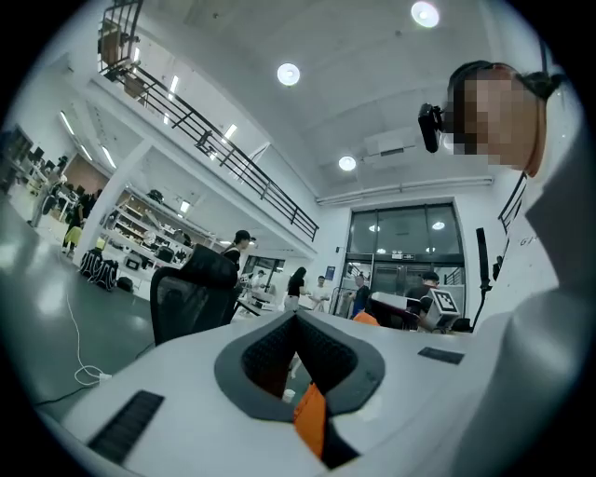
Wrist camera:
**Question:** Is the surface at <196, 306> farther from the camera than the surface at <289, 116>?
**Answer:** no

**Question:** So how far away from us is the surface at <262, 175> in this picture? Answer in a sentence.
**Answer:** Its depth is about 3.69 m.

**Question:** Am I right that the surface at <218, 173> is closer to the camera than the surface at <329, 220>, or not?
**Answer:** yes

